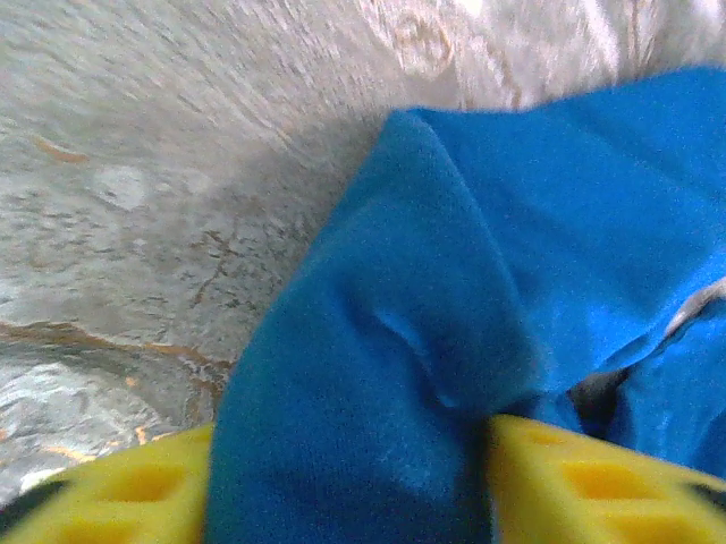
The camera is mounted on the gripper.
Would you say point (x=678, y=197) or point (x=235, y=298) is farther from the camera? Point (x=678, y=197).
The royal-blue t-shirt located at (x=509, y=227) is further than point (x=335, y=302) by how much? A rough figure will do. 6 cm.
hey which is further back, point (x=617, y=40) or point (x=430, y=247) Point (x=617, y=40).
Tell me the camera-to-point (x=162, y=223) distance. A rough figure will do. 11 cm.
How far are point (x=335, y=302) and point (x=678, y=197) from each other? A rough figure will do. 15 cm.
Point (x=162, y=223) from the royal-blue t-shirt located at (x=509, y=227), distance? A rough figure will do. 10 cm.
